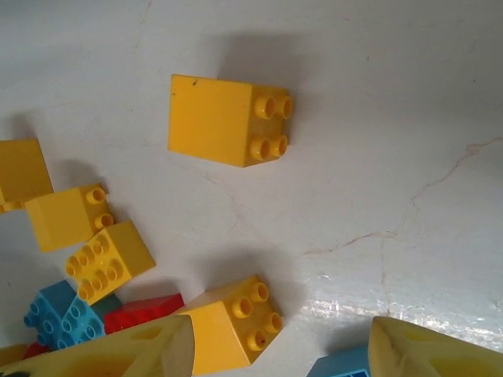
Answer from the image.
[request] To move the yellow brick located at <117, 254> toward the frame edge it is already nearest, should the wrist yaw left or right?
[reply] Right
[request] If I put my fingers on the right side of the yellow lego located at <224, 122>, from the camera's view, are they between the yellow lego located at <224, 122> and the blue lego located at <83, 319>?
[reply] No
[request] In a horizontally flipped copy of this photo, which side would the yellow brick located at <117, 254> be on compared with the yellow lego located at <224, 122>, left or right?
[reply] Right
[request] In a left-to-right mirrored copy of this picture, which half holds the blue lego located at <83, 319>: right or left?
[reply] Right
[request] With two side-by-side cameras at this spot, which would have the bigger pixel offset between views: the blue lego located at <83, 319> or the yellow lego located at <224, 122>?
[reply] The yellow lego
